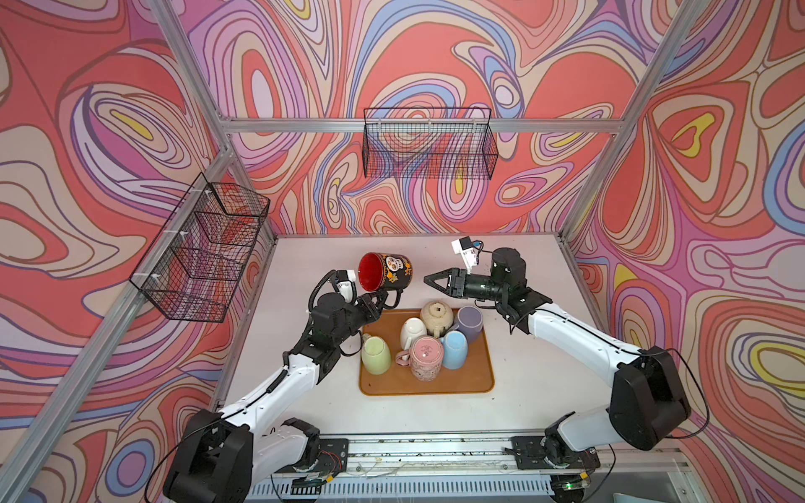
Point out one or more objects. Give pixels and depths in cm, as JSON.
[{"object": "white cream mug", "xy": [410, 329], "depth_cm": 85.3}, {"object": "pink floral mug", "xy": [425, 353], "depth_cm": 79.8}]
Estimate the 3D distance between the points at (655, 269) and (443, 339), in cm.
59.2
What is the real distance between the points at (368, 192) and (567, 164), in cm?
69.0
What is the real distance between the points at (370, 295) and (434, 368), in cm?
25.9
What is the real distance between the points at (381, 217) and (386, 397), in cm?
65.7
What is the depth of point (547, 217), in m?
1.22
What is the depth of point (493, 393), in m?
0.85
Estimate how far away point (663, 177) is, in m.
0.79
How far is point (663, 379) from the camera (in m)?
0.47
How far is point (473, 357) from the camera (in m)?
0.91
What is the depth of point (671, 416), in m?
0.44
